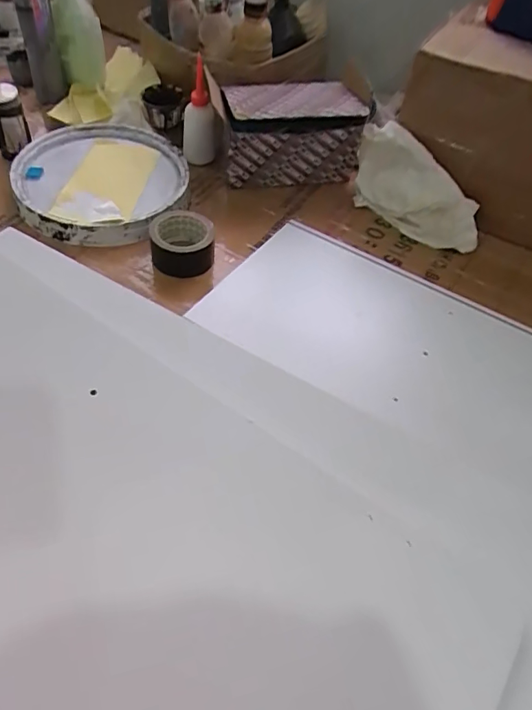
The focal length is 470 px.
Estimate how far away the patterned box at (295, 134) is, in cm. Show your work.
Opposite edges: (224, 114), (370, 114)
Physical size: about 24.8 cm
Apparent size = 370 - 224 = 146 px
Distance from the camera = focal length * physical size / apparent size = 470 * 24.8 / 146 = 79.8 cm
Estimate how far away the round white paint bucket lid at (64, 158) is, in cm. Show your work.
Opposite edges: (10, 185), (189, 185)
Physical size: about 29.1 cm
Apparent size = 189 - 10 = 179 px
Distance from the camera = focal length * physical size / apparent size = 470 * 29.1 / 179 = 76.4 cm
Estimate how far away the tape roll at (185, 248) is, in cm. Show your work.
Opposite edges: (181, 210), (181, 278)
Physical size: about 10.2 cm
Apparent size = 278 - 210 = 68 px
Distance from the camera = focal length * physical size / apparent size = 470 * 10.2 / 68 = 70.5 cm
